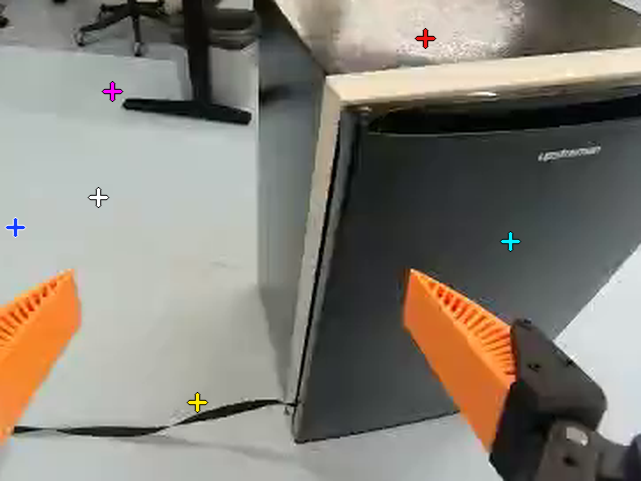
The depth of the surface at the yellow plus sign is 95.7 centimetres.
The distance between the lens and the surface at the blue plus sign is 120.1 centimetres.
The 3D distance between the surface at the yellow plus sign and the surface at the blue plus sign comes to 83.0 centimetres.
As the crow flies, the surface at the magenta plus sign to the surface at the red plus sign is 177.2 centimetres.
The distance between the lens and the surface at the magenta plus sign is 180.0 centimetres.
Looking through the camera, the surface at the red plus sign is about 49.0 centimetres away.
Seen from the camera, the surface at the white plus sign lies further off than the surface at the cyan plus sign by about 75.7 centimetres.
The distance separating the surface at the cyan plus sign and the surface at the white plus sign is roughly 124.4 centimetres.
